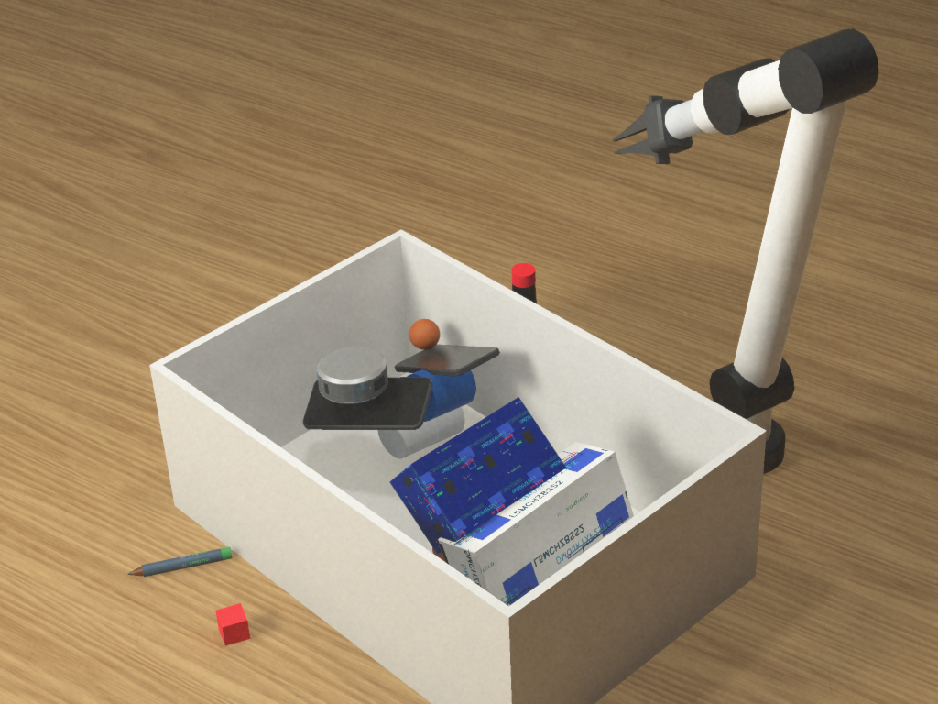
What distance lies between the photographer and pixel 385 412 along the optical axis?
2.204 metres

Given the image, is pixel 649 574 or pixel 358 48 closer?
pixel 649 574

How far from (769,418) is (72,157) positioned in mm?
1314

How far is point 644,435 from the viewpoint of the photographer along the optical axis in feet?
7.062

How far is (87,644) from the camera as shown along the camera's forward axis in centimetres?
208.6

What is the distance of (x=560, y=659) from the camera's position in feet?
6.206

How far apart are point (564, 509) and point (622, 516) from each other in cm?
9.1

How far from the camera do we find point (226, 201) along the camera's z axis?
2852 millimetres

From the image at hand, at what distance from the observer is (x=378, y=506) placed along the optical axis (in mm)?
2254

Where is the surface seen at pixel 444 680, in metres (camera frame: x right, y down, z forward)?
(-0.026, 0.351, 1.946)

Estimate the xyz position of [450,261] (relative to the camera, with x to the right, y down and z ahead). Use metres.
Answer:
(-0.024, -0.114, 2.295)

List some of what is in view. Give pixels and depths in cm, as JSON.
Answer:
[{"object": "box", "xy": [477, 474], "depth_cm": 198.1}, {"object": "phone", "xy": [375, 412], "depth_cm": 220.7}]

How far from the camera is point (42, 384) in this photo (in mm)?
2487

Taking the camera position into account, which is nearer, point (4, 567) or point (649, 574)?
point (649, 574)

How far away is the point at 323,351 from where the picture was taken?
2.335 m

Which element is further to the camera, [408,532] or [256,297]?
[256,297]

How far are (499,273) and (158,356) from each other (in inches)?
20.00

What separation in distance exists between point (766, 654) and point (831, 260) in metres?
0.804
